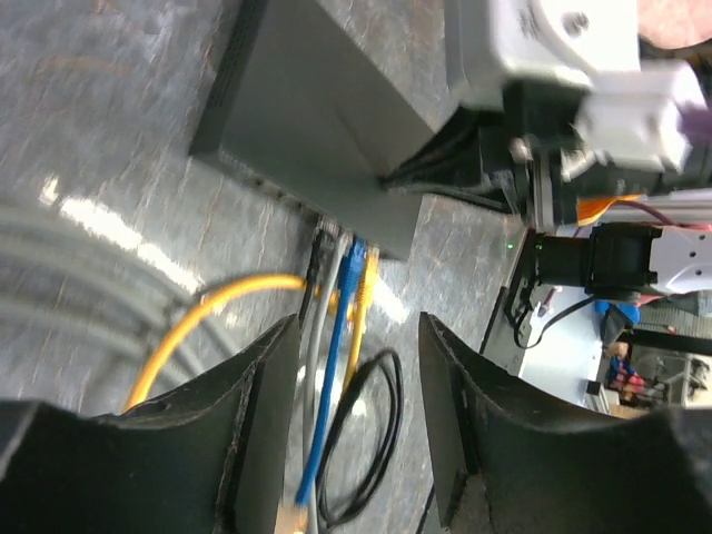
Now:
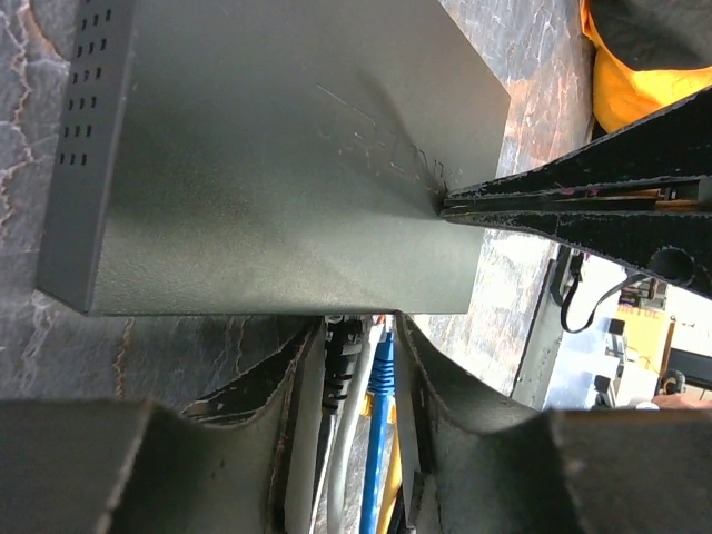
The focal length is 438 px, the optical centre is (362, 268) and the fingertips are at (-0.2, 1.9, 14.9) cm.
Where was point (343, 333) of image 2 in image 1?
[322, 234]
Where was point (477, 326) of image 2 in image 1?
[430, 305]
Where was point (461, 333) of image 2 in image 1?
[414, 301]
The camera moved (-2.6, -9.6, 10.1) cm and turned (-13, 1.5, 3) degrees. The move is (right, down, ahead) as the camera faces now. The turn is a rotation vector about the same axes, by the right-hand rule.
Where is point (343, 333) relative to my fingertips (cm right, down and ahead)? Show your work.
Same point in image 1: (322, 234)
Lens distortion: small
Corrected for the turn = (322, 234) rotated by (13, -1.5, -3) degrees = (304, 133)
Shift in y = 133 - 333 = -200 px
Pixels from centre = 133 - 268 = -135 px
Depth = (focal length * move down - pixels from centre * move ahead) / shift = (438 * (-9.6) - (-135) * 10.1) / (-200) = (-4204.8 - (-1363.5)) / (-200) = -2841.3 / (-200) = 14.2 cm
Right of the camera = (x - centre x) * depth / focal length = (343 - 362) * 14.2 / 438 = -0.6 cm
Down from the camera = (y - centre y) * depth / focal length = (333 - 268) * 14.2 / 438 = 2.1 cm
Offset = (right, down, depth) - fingertips = (-0.6, 2.1, 14.2) - (-0.2, 1.9, 14.9) = (-0.4, 0.2, -0.7) cm
Would closing now pinch that exact spot? yes
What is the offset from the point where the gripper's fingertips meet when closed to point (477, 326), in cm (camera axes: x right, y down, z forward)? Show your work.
Same point in image 1: (430, 305)
Lens distortion: small
Corrected for the turn = (430, 305) rotated by (13, -1.5, -3) degrees = (418, 202)
Shift in y = 202 - 326 = -124 px
Pixels from centre = 202 - 268 = -66 px
Depth = (focal length * move down - pixels from centre * move ahead) / shift = (438 * (-9.6) - (-66) * 10.1) / (-124) = (-4204.8 - (-666.6)) / (-124) = -3538.2 / (-124) = 28.5 cm
Right of the camera = (x - centre x) * depth / focal length = (477 - 362) * 28.5 / 438 = 7.5 cm
Down from the camera = (y - centre y) * depth / focal length = (326 - 268) * 28.5 / 438 = 3.8 cm
Offset = (right, down, depth) - fingertips = (7.5, 3.8, 28.5) - (-0.2, 1.9, 14.9) = (7.7, 1.9, 13.6) cm
Would closing now pinch that exact spot? no
